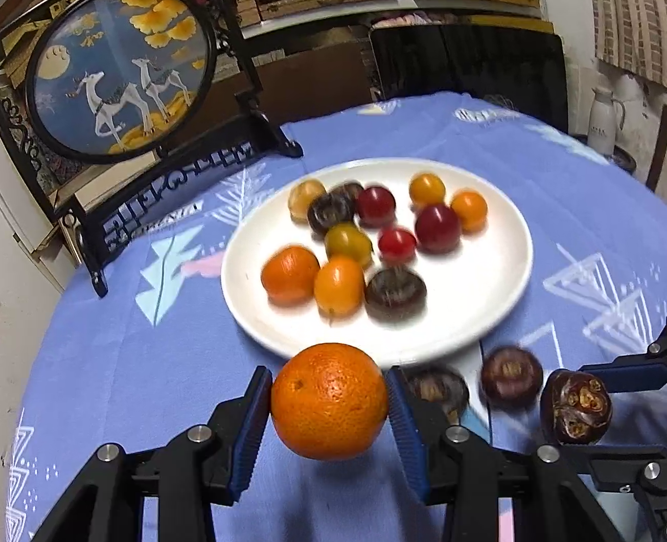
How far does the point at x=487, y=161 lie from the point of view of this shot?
approx. 35.3 cm
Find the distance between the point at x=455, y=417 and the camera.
approx. 14.1 cm
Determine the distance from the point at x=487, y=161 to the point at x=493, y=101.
approx. 101.5 cm
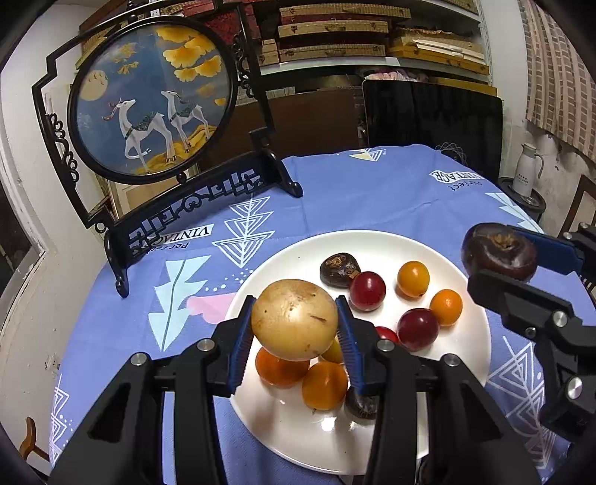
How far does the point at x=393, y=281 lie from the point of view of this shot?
approx. 23.9 cm
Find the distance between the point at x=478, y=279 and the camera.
approx. 7.4 cm
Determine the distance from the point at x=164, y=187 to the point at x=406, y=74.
approx. 143.9 cm
